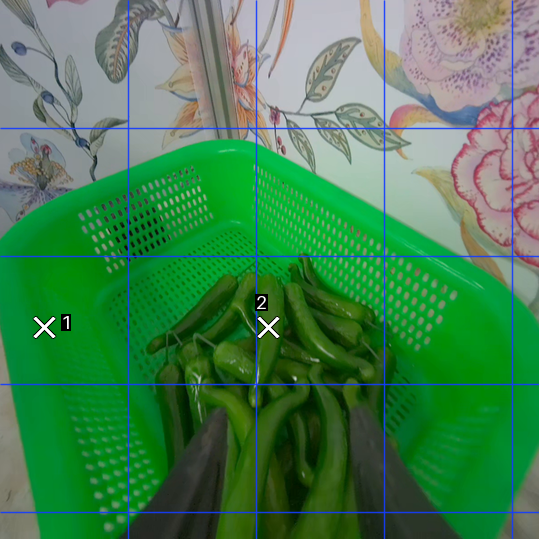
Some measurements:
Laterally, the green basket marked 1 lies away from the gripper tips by 17.3 cm to the left.
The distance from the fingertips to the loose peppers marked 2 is 11.2 cm.
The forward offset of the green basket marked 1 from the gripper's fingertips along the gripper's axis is 10.6 cm.
